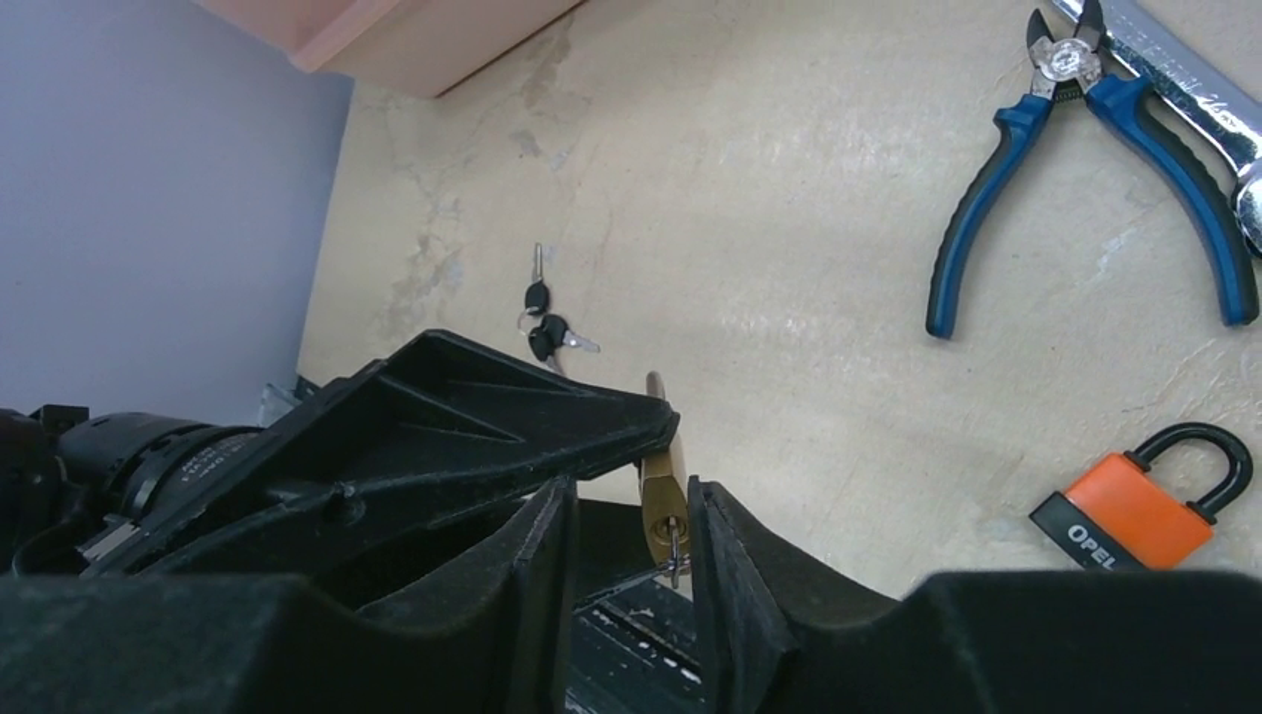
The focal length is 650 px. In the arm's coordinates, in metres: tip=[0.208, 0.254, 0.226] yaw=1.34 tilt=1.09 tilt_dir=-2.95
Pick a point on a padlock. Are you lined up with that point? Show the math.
Padlock: pixel (662, 479)
Going straight down, the gripper lands at: (669, 478)
Error right in the image ≈ -0.002 m
Error up in the image ≈ 0.000 m
Image right, in the arm's axes = (cos(yaw), sin(yaw)) = (cos(1.34), sin(1.34)) = (0.229, 0.973)
Image up, in the arm's axes = (-sin(yaw), cos(yaw)) = (-0.973, 0.229)
Move = error right · image right + error up · image up = -0.002 · (0.229, 0.973) + 0.000 · (-0.973, 0.229) = (0.000, -0.002) m
New position = tip + move = (0.208, 0.254) + (0.000, -0.002) = (0.208, 0.252) m
Length of the move = √(0.000² + (-0.002)²) = 0.002 m
Lined up (within 0.02 m)? 0.002 < 0.02, so yes
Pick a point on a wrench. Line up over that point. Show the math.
Wrench: pixel (1191, 89)
Going straight down, the gripper lands at: (669, 478)
Error right in the image ≈ 0.119 m
Error up in the image ≈ 0.148 m
Image right, in the arm's axes = (cos(yaw), sin(yaw)) = (cos(1.34), sin(1.34)) = (0.229, 0.973)
Image up, in the arm's axes = (-sin(yaw), cos(yaw)) = (-0.973, 0.229)
Move = error right · image right + error up · image up = 0.119 · (0.229, 0.973) + 0.148 · (-0.973, 0.229) = (-0.117, 0.150) m
New position = tip + move = (0.208, 0.254) + (-0.117, 0.150) = (0.091, 0.404) m
Length of the move = √((-0.117)² + 0.150²) = 0.190 m
Lined up before the move (within 0.02 m)? 0.190 ≥ 0.02, so no
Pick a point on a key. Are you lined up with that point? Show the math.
Key: pixel (674, 563)
Going straight down, the gripper lands at: (669, 478)
Error right in the image ≈ -0.007 m
Error up in the image ≈ -0.022 m
Image right, in the arm's axes = (cos(yaw), sin(yaw)) = (cos(1.34), sin(1.34)) = (0.229, 0.973)
Image up, in the arm's axes = (-sin(yaw), cos(yaw)) = (-0.973, 0.229)
Move = error right · image right + error up · image up = -0.007 · (0.229, 0.973) + (-0.022) · (-0.973, 0.229) = (0.020, -0.012) m
New position = tip + move = (0.208, 0.254) + (0.020, -0.012) = (0.228, 0.242) m
Length of the move = √(0.020² + (-0.012)²) = 0.023 m
Lined up (within 0.02 m)? 0.023 ≥ 0.02, so no
